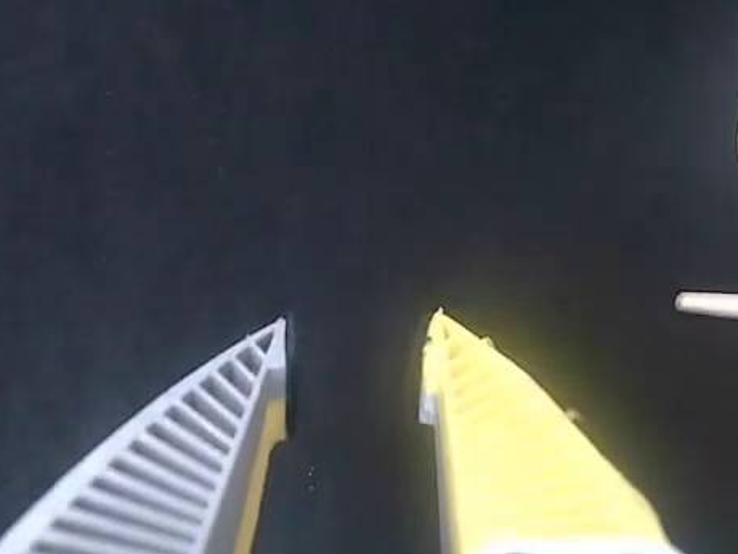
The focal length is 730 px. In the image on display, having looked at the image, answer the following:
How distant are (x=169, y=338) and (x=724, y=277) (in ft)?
0.47

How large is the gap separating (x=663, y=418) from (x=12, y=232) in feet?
0.56

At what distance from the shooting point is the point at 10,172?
0.18 metres

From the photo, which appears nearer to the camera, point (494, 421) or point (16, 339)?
point (494, 421)

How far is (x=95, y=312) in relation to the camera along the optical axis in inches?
7.08

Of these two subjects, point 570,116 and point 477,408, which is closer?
point 477,408

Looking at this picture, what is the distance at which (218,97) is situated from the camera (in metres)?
0.20

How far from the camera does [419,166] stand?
0.640 ft

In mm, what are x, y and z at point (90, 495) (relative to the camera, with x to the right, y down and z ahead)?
(-33, 26, 90)

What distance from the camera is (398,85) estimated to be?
0.20 metres

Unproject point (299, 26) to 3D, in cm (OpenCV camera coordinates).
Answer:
(-2.0, -7.0, 20.1)

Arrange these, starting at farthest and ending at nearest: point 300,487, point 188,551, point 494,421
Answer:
1. point 300,487
2. point 494,421
3. point 188,551

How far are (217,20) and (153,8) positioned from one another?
18mm

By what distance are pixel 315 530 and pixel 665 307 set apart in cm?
10.5

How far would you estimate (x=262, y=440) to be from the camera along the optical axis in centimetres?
11.3

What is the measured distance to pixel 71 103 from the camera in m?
0.19

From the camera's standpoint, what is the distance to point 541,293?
0.19 metres

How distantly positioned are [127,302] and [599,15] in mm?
154

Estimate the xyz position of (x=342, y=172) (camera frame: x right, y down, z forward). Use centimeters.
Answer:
(-0.7, -2.8, 19.3)

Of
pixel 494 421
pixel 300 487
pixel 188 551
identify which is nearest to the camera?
pixel 188 551

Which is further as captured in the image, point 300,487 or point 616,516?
point 300,487

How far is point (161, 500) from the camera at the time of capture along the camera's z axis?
0.296 feet

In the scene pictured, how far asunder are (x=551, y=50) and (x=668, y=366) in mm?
93
